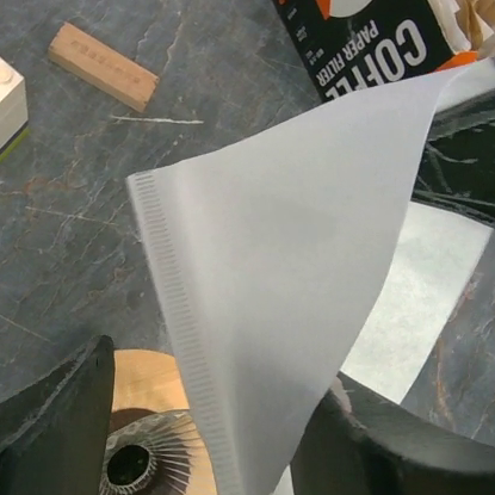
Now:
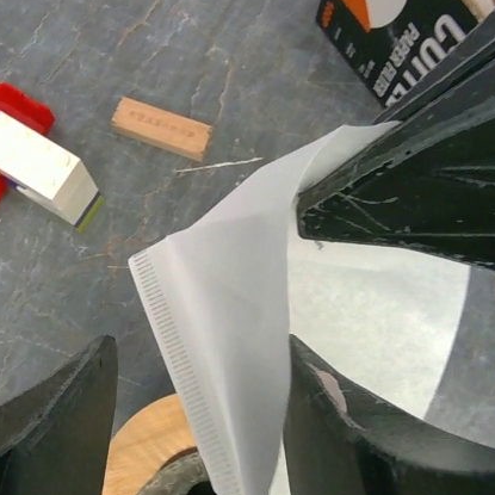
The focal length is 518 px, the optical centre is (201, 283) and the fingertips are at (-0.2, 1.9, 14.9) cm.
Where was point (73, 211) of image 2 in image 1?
[0, 137]
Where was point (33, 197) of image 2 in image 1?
out of view
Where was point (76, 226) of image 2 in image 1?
out of view
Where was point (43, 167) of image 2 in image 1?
out of view
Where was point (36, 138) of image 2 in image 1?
out of view
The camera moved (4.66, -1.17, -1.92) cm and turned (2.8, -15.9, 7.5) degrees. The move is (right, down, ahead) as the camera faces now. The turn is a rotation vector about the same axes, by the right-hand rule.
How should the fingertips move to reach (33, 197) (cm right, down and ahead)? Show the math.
Match in image 1: out of view, so can't triangulate
Depth ~ 35.4 cm
Right of the camera = (x - centre x) * depth / focal length = (33 - 201) * 35.4 / 518 = -11.5 cm
Down from the camera = (y - centre y) * depth / focal length = (197 - 283) * 35.4 / 518 = -5.9 cm
Offset = (right, down, depth) - fingertips = (-11.5, -5.9, 35.4) - (-0.2, 1.9, 14.9) = (-11.3, -7.8, 20.5) cm
Between the fingers? no
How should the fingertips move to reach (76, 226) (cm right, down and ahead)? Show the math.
Match in image 1: out of view, so can't triangulate
Depth ~ 37.9 cm
Right of the camera = (x - centre x) * depth / focal length = (76 - 201) * 37.9 / 518 = -9.1 cm
Down from the camera = (y - centre y) * depth / focal length = (226 - 283) * 37.9 / 518 = -4.2 cm
Offset = (right, down, depth) - fingertips = (-9.1, -4.2, 37.9) - (-0.2, 1.9, 14.9) = (-8.9, -6.1, 23.0) cm
Between the fingers? no
